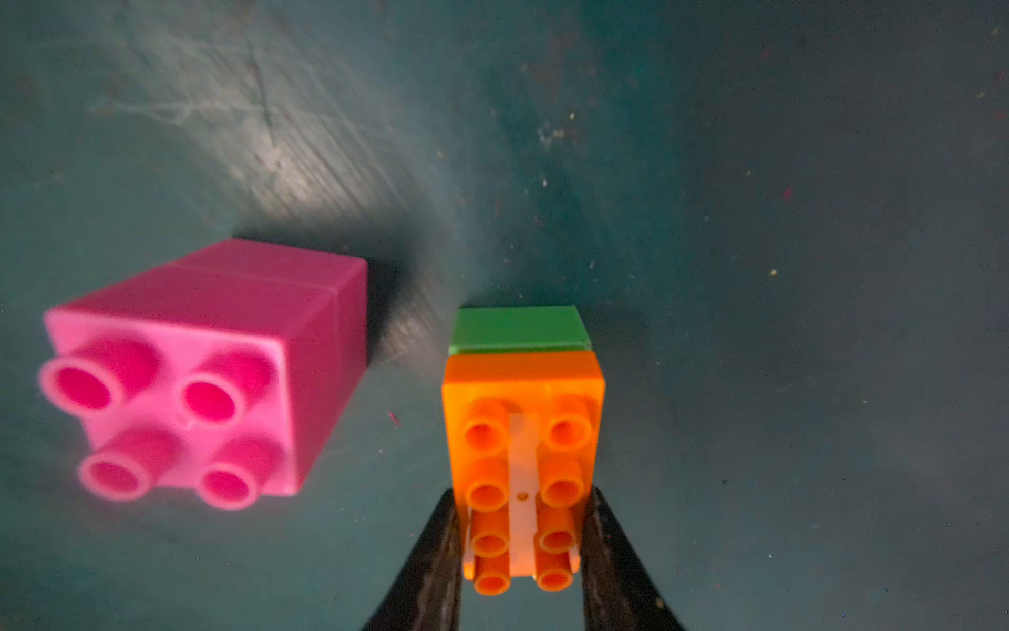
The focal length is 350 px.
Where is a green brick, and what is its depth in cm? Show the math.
Position in the image: (519, 328)
Edges: (454, 331), (584, 326)
Size in the image = √((584 - 454)² + (331 - 326)²) = 130 px
Real size ≈ 3.2 cm
Depth = focal length × real size / size in the image = 350 × 3.2 / 130 = 8.6 cm
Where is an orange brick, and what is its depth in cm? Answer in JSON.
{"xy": [521, 436], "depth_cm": 7.7}
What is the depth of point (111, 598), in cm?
13.3
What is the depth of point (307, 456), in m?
0.067
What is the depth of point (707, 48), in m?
0.079
